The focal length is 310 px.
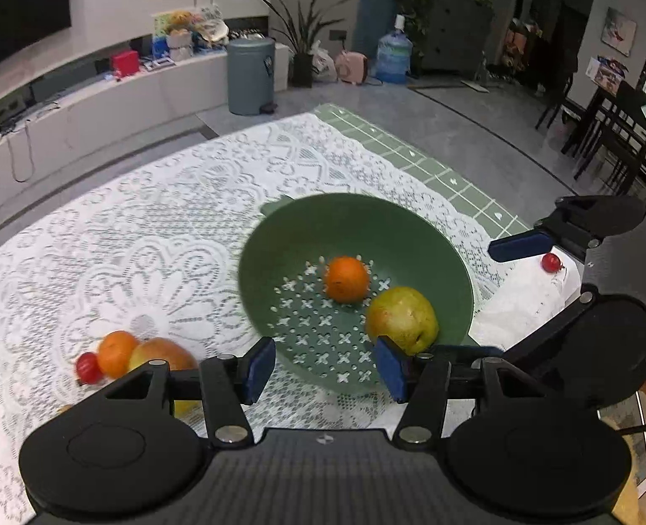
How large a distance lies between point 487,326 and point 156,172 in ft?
1.744

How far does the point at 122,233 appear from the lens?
360mm

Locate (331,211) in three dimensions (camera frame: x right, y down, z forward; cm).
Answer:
(0.9, -5.2, 31.9)

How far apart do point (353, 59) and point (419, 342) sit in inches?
86.94

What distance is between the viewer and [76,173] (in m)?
1.116

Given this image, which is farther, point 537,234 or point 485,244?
point 485,244

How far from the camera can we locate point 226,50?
4.568 feet

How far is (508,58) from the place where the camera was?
133.38 inches

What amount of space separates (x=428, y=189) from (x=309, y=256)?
25.8 cm

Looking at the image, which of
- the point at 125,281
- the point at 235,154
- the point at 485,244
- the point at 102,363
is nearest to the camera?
the point at 102,363

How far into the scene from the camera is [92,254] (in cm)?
33.2

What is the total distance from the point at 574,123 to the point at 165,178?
3537 mm

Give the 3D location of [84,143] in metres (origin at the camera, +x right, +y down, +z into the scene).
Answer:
(-1.197, -0.606, 1.148)

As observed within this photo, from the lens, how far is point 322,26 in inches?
61.52

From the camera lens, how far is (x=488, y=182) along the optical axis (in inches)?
53.57

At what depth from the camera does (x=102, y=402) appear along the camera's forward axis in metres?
0.060

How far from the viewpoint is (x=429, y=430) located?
61 mm

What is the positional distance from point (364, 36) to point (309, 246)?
2.529 m

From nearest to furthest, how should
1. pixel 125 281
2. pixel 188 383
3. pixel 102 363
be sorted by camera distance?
pixel 188 383 → pixel 102 363 → pixel 125 281

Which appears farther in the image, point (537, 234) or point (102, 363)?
point (102, 363)

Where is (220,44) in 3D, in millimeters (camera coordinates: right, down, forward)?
(-583, -1245, 1401)
